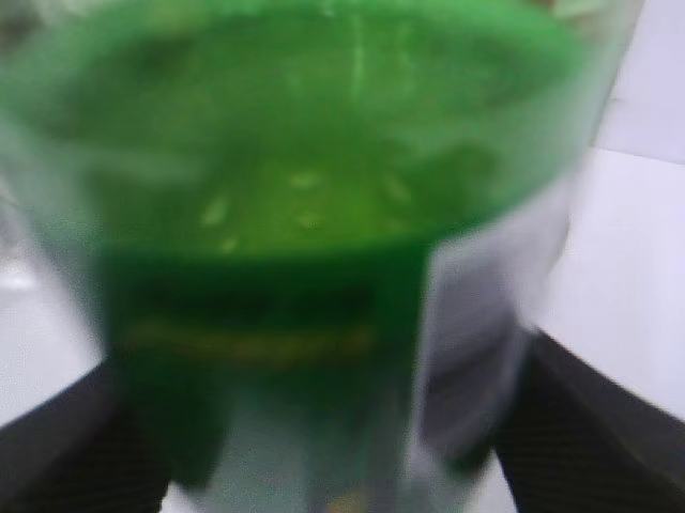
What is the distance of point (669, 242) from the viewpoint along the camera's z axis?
0.213m

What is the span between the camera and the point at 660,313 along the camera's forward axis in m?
0.186

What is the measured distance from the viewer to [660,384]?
0.165 meters

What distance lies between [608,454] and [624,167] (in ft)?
0.723

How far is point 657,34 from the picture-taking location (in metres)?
0.237

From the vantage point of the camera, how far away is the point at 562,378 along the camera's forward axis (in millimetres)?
82

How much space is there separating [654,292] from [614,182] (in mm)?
70

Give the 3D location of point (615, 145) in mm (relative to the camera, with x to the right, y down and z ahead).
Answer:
(141, -48, 275)

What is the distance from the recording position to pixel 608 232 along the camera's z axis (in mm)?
220

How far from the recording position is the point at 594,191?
0.791ft

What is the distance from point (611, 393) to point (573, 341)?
10.6 cm

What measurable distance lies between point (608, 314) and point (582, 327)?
12 mm

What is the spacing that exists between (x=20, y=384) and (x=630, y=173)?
10.43 inches

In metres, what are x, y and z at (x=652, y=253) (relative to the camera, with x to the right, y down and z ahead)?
(0.121, 0.007, 0.209)

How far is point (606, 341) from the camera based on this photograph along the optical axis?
17.8 cm

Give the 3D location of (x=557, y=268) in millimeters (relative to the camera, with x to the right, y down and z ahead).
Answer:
(84, 13, 209)

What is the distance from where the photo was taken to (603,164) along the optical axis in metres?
0.257
